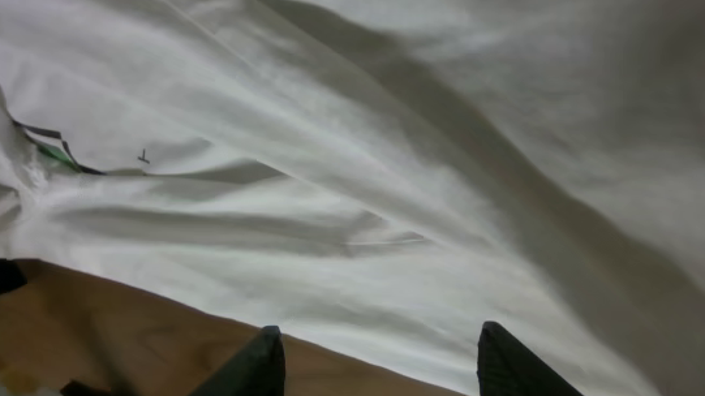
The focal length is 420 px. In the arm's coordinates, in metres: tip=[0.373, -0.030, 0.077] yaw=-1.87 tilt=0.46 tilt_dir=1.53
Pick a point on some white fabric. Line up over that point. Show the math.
White fabric: pixel (461, 147)
Going straight down, the gripper lands at: (478, 185)
Error right in the picture ~ -0.008 m
Error up in the picture ~ 0.014 m
Picture right, in the arm's axes = (cos(yaw), sin(yaw)) = (cos(-1.87), sin(-1.87)) = (-0.295, -0.956)
Picture up, in the arm's axes = (-sin(yaw), cos(yaw)) = (0.956, -0.295)
Move = error right * picture right + error up * picture up = -0.008 * (-0.295, -0.956) + 0.014 * (0.956, -0.295) = (0.016, 0.004) m
Goal = tip + move = (0.373, -0.030) + (0.016, 0.004) = (0.389, -0.026) m
Distance to move = sqrt(0.016**2 + 0.004**2) = 0.016 m
Lined up before moving (within 0.02 m)? 0.016 < 0.02, so yes
